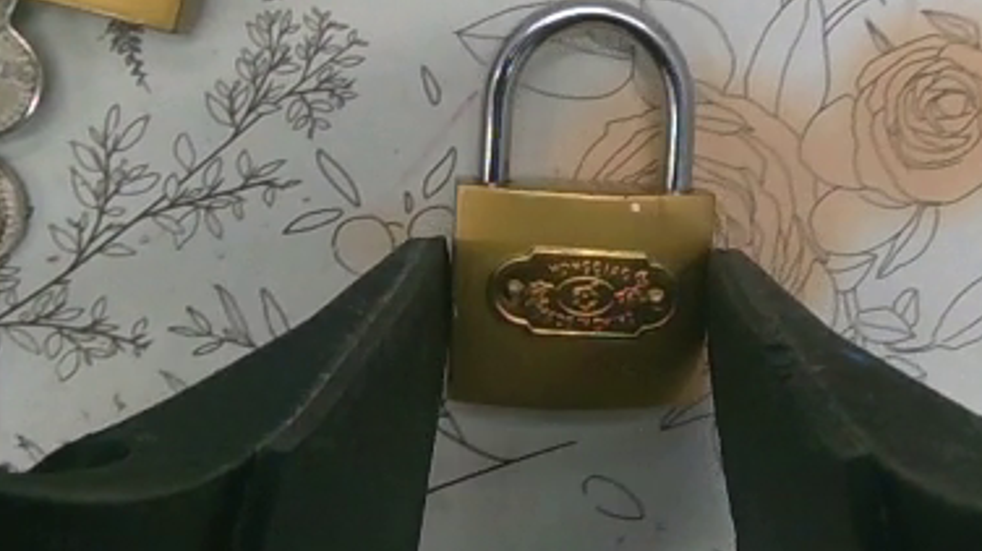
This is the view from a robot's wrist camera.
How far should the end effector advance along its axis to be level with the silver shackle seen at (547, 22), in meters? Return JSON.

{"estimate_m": 0.026}

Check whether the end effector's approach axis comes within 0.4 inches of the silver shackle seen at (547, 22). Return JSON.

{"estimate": false}

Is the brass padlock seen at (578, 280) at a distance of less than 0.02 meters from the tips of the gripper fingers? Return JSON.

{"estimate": true}

